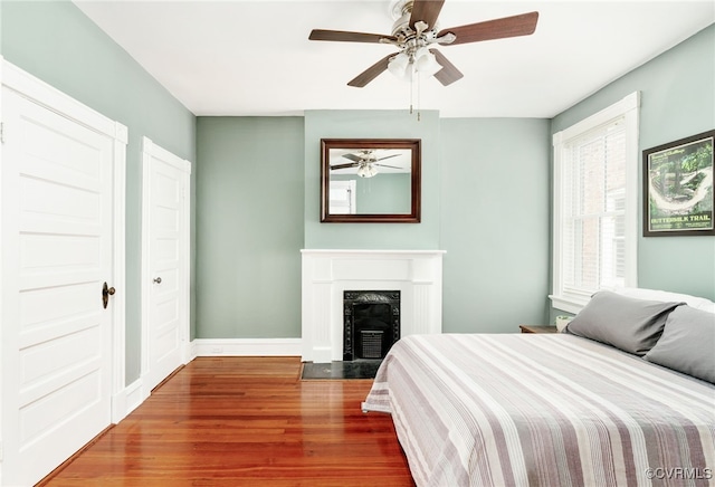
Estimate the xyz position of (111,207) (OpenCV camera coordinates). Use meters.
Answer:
(-1.60, -0.24, 2.50)

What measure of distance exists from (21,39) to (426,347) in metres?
2.56

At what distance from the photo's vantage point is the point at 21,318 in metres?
1.81

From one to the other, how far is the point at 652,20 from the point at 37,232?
3628 mm

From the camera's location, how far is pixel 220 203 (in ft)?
13.9

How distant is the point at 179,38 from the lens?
8.39 ft

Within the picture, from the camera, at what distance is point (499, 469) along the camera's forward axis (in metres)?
1.24

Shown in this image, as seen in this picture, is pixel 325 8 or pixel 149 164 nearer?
pixel 325 8

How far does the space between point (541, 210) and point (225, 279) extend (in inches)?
140

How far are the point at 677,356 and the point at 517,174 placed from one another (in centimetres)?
276

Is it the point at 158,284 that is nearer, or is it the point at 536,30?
the point at 536,30

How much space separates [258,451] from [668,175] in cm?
320

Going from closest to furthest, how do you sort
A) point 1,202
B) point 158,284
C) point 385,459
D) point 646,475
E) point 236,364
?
point 646,475 < point 1,202 < point 385,459 < point 158,284 < point 236,364

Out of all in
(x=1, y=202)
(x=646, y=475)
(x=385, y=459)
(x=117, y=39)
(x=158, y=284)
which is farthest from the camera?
(x=158, y=284)

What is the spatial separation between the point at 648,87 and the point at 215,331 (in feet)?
14.7

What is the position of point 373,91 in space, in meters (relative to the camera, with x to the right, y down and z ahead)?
(0.15, -1.37, 3.47)

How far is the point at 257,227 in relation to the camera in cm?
424

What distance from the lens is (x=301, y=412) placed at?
9.07 ft

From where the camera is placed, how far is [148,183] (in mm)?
3004

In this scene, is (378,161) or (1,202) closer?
(1,202)

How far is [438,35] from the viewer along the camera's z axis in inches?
80.5

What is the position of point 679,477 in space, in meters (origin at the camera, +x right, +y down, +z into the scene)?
(1.06, 0.77, 1.27)

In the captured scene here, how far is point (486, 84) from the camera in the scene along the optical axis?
10.9ft
